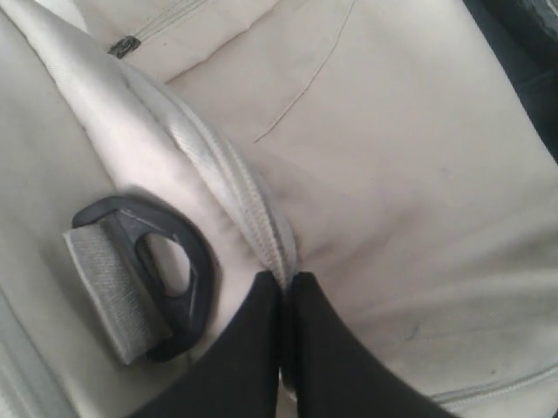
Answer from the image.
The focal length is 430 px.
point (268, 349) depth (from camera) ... 8.0cm
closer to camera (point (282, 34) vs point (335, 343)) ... point (335, 343)
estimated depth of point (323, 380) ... 6.9cm
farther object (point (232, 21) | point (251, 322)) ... point (232, 21)
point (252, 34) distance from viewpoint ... 30.6cm
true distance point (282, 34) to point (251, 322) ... 25.5cm
